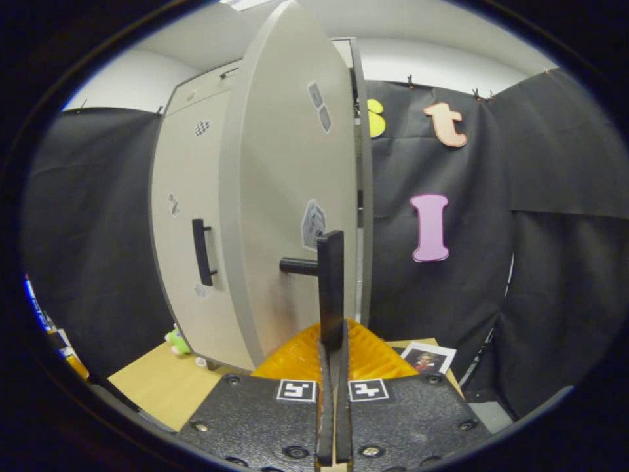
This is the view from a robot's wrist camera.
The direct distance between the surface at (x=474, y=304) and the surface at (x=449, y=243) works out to 39cm.
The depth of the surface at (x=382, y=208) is 84cm.
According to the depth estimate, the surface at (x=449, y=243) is 77cm from the camera.
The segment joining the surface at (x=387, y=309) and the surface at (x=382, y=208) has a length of 52cm.
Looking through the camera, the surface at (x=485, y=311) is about 73cm away.
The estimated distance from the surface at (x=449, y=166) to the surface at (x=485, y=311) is 83cm.
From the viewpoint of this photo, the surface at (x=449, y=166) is 74cm away.
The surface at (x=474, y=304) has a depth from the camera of 75cm.
